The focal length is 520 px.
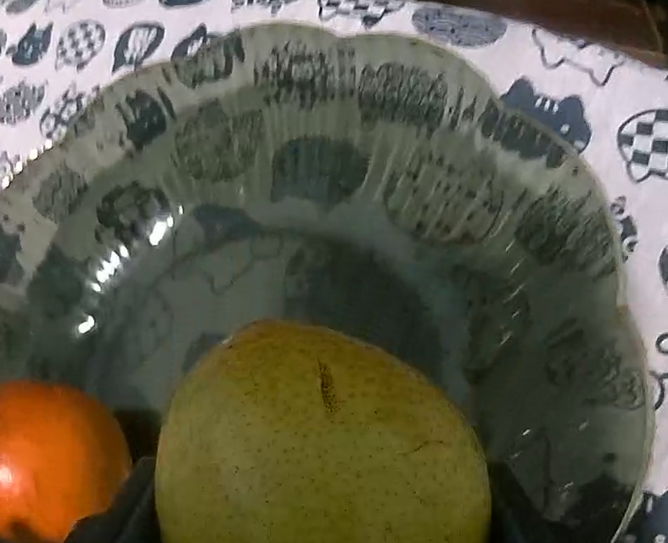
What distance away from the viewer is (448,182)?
18.7 cm

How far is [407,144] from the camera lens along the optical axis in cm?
19.7

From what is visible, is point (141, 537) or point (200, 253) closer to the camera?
point (141, 537)

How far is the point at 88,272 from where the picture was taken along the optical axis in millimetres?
223

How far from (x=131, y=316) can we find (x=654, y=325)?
19.7cm

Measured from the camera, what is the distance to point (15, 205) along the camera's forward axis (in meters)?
0.208

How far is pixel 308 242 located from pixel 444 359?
0.069 m

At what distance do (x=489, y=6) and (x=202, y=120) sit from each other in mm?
471

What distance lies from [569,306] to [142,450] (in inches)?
6.24

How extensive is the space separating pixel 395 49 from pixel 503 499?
180mm

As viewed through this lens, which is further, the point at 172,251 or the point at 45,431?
the point at 172,251

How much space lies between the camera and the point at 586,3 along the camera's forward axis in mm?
518

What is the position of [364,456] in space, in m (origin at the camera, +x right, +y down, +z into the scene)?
(0.005, 0.029, 0.079)

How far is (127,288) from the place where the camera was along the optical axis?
0.704 feet

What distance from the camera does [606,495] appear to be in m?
0.120

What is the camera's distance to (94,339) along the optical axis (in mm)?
209

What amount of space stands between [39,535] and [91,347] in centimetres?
9.5

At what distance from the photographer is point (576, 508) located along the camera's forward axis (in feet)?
0.408

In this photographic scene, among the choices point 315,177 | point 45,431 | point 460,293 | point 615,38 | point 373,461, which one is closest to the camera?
point 373,461

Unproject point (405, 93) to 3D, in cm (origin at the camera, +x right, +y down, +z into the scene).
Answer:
(2.9, -7.2, 20.3)

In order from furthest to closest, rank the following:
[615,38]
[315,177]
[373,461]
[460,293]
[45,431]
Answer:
[615,38] > [315,177] > [460,293] > [45,431] > [373,461]

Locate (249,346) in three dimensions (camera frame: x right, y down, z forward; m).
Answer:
(-0.016, 0.014, 0.097)

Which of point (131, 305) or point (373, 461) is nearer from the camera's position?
point (373, 461)
